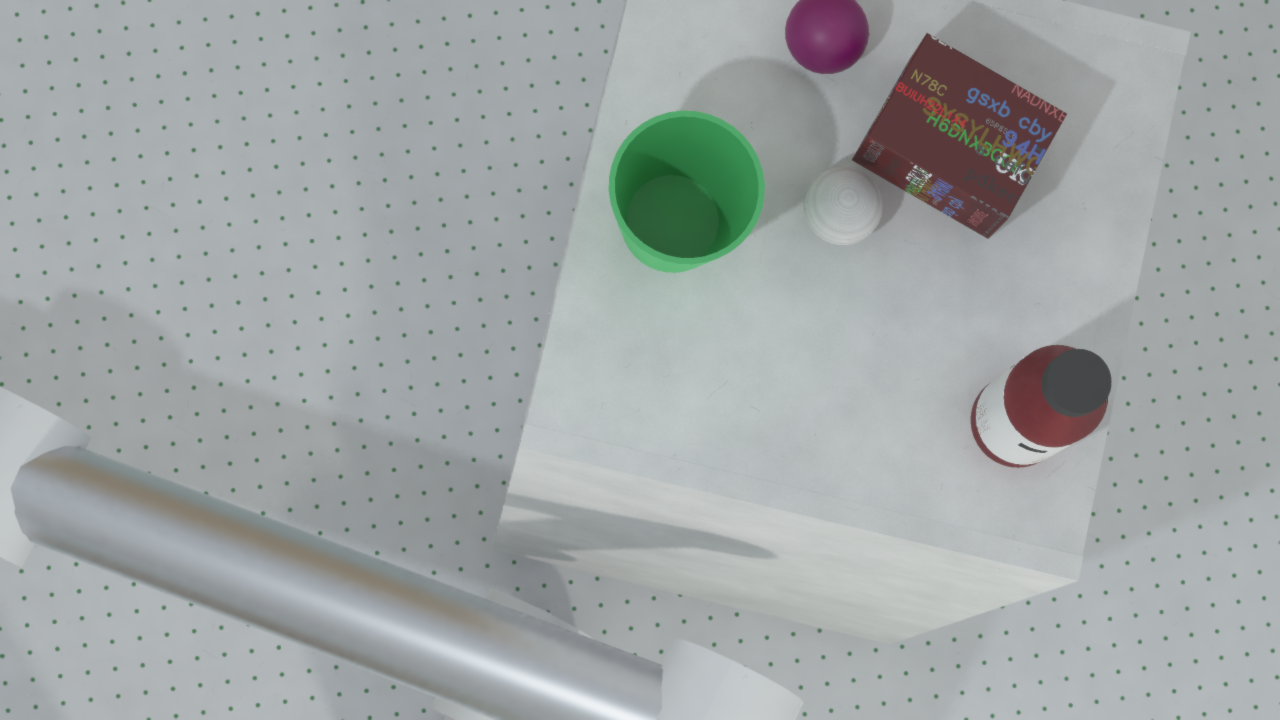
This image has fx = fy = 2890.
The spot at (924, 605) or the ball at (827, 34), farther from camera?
The spot at (924, 605).
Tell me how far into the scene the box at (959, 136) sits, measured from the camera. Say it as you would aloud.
One hundred forty-three centimetres.
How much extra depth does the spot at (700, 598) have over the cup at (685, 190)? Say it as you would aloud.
Fifty-seven centimetres.
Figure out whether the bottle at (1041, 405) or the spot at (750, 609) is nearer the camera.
The bottle at (1041, 405).
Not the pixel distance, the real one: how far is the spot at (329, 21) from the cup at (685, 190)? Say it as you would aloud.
Sixty-eight centimetres.
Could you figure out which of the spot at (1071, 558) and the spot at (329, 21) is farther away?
The spot at (329, 21).
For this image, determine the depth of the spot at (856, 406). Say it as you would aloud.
One hundred forty-six centimetres.
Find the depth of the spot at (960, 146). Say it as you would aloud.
One hundred forty-three centimetres.
